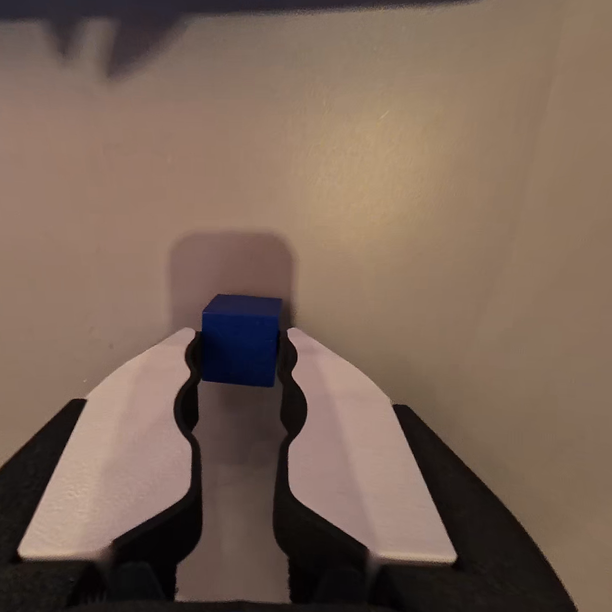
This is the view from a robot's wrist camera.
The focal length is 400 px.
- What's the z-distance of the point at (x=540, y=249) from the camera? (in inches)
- 6.2 in
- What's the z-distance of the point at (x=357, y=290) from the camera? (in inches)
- 6.3 in
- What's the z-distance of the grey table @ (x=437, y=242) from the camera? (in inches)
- 6.2 in
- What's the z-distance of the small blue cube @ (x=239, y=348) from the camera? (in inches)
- 5.1 in
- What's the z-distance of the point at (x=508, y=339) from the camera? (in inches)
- 6.4 in
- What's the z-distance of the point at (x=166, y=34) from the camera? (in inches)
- 5.6 in
